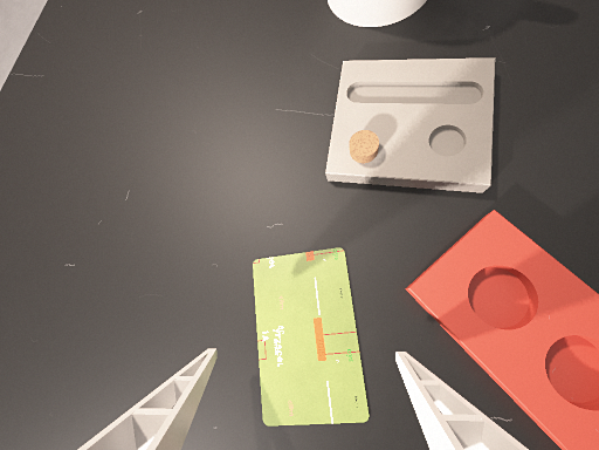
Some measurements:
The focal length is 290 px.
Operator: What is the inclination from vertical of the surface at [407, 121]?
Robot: Approx. 90 degrees
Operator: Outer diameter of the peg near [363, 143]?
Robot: Approx. 0.016 metres
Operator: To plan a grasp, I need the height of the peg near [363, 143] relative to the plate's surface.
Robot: Approx. 0.008 metres
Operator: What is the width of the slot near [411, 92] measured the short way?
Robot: Approx. 0.014 metres
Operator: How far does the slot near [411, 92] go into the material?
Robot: Approx. 0.004 metres
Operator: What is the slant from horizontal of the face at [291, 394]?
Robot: Approx. 0 degrees
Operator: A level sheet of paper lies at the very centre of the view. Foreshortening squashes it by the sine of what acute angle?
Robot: Approx. 72 degrees
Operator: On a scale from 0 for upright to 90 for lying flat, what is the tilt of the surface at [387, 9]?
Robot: Approx. 2 degrees
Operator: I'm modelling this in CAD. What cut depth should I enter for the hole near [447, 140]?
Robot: Approx. 0.004 metres
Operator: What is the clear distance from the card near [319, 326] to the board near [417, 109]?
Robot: Approx. 0.039 metres
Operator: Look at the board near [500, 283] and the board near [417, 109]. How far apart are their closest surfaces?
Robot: Approx. 0.012 metres
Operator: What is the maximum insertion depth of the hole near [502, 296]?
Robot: Approx. 0.008 metres
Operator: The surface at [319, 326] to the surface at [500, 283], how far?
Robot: Approx. 0.091 metres
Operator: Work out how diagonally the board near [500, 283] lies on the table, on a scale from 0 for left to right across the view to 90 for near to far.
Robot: Approx. 49 degrees
